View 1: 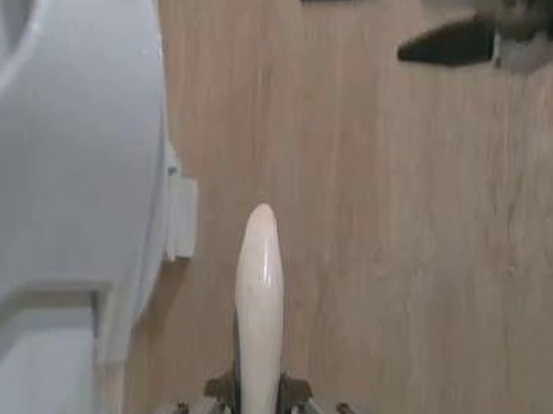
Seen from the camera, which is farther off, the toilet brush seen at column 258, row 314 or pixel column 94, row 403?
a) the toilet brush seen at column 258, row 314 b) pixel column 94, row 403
b) pixel column 94, row 403
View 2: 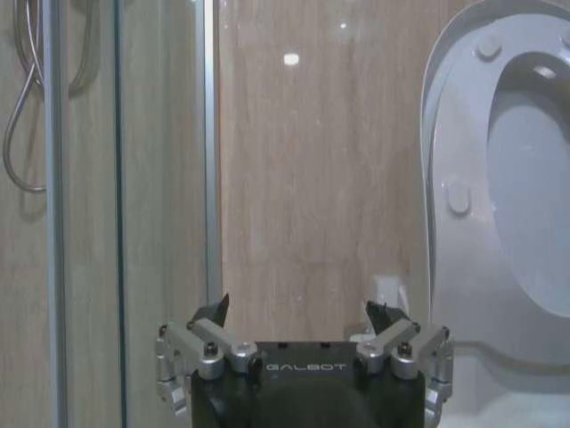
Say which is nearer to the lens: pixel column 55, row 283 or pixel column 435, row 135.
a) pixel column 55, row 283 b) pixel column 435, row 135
a) pixel column 55, row 283
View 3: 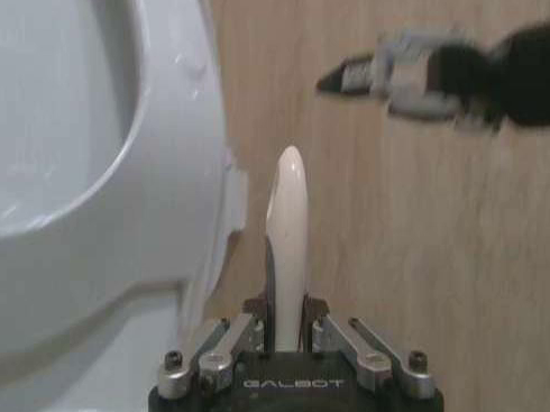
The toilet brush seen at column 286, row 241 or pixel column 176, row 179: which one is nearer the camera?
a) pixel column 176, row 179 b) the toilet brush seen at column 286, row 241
b) the toilet brush seen at column 286, row 241
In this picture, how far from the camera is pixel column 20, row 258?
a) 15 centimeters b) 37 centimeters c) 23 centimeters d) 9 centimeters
c) 23 centimeters
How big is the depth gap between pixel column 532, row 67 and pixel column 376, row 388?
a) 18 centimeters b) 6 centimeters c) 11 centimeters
c) 11 centimeters
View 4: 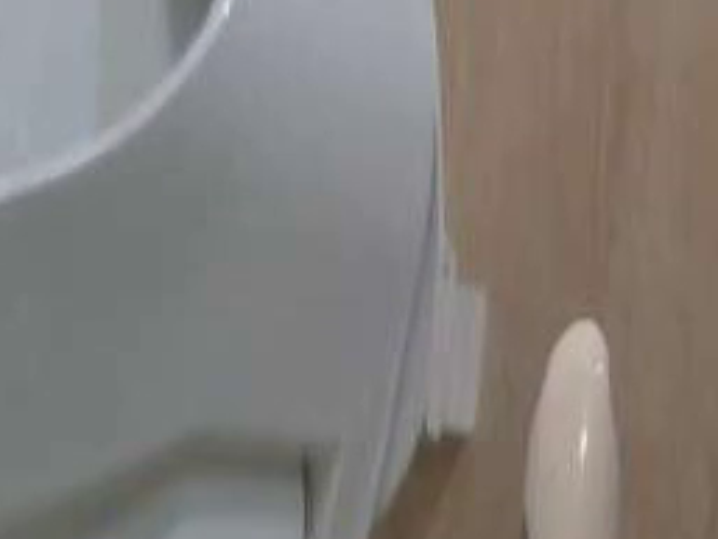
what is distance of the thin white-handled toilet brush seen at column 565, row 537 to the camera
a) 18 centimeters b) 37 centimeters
a) 18 centimeters
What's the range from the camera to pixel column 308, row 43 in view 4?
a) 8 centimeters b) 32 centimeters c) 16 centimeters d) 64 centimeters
b) 32 centimeters
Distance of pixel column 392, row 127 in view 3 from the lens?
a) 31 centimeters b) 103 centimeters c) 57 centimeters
c) 57 centimeters
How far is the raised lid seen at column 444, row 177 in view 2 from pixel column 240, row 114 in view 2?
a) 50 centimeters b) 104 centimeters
a) 50 centimeters
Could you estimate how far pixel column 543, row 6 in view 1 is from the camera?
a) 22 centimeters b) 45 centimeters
a) 22 centimeters
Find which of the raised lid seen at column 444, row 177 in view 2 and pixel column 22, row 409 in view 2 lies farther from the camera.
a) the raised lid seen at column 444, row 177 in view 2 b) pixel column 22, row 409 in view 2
b) pixel column 22, row 409 in view 2
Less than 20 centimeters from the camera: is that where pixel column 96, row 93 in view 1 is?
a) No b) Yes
a) No
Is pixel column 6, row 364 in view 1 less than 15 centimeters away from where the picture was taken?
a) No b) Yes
a) No
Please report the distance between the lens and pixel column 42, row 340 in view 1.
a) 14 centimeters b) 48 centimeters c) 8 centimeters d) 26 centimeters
d) 26 centimeters
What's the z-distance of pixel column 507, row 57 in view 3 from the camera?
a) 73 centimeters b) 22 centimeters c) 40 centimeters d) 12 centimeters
b) 22 centimeters
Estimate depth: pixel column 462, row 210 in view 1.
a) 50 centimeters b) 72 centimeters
a) 50 centimeters
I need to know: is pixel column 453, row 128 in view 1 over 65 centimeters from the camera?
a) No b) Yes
a) No
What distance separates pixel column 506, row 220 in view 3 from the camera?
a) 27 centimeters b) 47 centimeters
b) 47 centimeters
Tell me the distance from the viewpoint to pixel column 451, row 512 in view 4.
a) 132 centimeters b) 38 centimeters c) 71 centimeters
c) 71 centimeters
